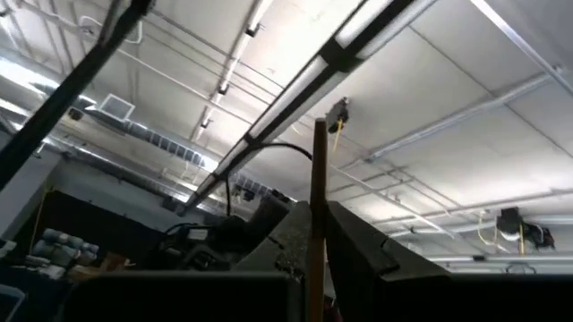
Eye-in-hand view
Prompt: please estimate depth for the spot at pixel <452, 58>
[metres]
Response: 1.908

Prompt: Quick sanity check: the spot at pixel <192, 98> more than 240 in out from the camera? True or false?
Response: false

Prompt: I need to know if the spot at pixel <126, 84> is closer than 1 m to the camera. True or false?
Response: false

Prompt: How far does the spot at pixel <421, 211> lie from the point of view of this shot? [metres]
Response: 3.832

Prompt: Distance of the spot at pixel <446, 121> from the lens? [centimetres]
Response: 238.1

